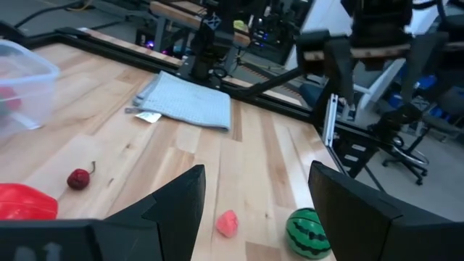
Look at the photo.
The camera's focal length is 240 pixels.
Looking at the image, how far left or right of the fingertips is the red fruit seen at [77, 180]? Left by 19.1 centimetres.
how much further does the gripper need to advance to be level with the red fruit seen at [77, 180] About 13.6 centimetres.
